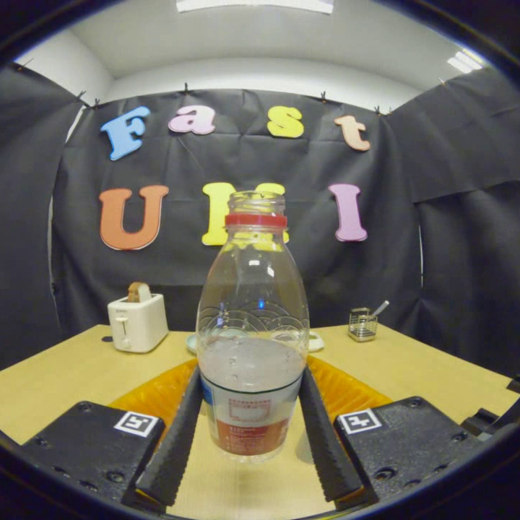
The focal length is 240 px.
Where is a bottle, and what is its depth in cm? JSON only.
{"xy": [252, 313], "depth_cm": 10.1}
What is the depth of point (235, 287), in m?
0.103
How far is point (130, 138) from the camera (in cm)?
90.5
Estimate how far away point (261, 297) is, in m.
0.101
